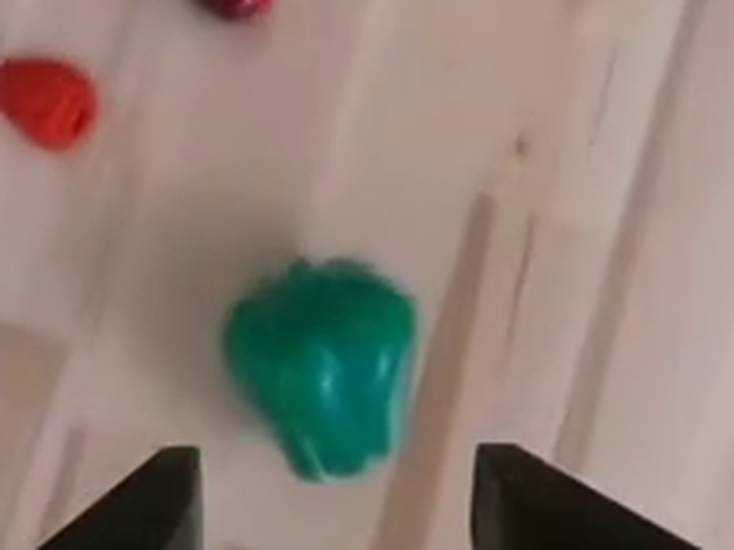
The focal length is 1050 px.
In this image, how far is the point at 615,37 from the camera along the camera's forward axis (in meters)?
0.310

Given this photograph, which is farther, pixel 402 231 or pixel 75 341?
pixel 402 231

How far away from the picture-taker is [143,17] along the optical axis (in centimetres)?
27.8

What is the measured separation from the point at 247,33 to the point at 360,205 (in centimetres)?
5.6

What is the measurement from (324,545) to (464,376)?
0.203 ft

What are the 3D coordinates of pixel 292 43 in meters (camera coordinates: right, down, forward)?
(-0.021, -0.063, 0.288)

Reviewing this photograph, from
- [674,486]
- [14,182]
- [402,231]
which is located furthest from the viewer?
[674,486]

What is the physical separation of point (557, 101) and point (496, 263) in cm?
4.9

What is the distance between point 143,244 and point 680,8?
168 millimetres

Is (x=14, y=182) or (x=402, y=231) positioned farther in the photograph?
(x=402, y=231)

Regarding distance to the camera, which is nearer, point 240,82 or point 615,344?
point 240,82

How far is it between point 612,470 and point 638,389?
2.5 centimetres

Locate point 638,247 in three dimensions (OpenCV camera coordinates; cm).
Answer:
(7.7, -0.8, 31.4)

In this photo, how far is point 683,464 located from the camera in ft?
1.048

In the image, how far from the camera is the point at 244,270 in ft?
0.941

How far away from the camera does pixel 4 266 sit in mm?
271

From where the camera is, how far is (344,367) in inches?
9.80

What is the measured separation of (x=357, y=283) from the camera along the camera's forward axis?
0.851 ft

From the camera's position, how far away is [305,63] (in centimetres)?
28.9

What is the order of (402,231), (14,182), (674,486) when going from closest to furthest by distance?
(14,182) → (402,231) → (674,486)

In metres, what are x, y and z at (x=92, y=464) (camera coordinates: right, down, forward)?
(-0.075, 0.052, 0.278)

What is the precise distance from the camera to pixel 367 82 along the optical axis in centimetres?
29.3

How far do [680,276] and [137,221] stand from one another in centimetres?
15.8
